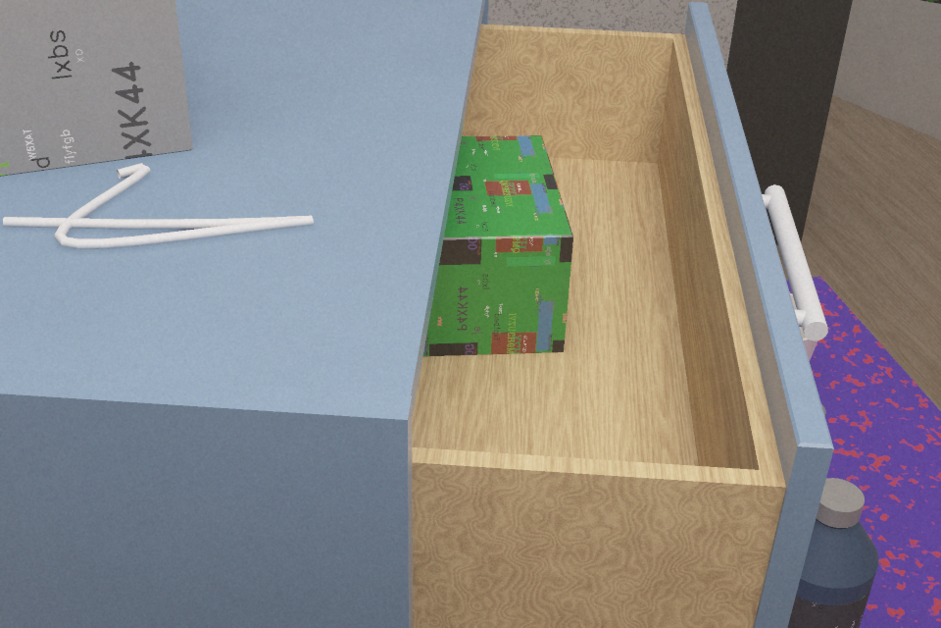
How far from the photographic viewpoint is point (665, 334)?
0.63m

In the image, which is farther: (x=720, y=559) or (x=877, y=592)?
(x=877, y=592)

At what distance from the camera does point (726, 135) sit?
58.5 cm

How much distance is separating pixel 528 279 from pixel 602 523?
7.63 inches

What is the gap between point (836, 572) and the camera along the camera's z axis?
0.71m

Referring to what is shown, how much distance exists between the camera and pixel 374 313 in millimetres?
421

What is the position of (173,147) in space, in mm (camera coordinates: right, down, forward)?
(-131, -73, 520)

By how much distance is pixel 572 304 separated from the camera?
0.66 meters

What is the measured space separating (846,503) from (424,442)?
293 millimetres

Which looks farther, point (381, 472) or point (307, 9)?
point (307, 9)

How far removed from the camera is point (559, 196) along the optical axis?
24.00 inches

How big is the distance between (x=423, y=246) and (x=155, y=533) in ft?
0.48

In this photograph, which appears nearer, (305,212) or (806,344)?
(305,212)

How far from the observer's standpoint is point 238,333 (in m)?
0.41

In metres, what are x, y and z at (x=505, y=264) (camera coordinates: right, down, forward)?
(0.017, -0.025, 0.583)

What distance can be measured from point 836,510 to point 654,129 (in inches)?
10.77

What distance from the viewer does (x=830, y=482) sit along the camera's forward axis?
0.72 meters

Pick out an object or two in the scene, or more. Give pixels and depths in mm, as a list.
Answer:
- bottle [836, 563]: 709 mm
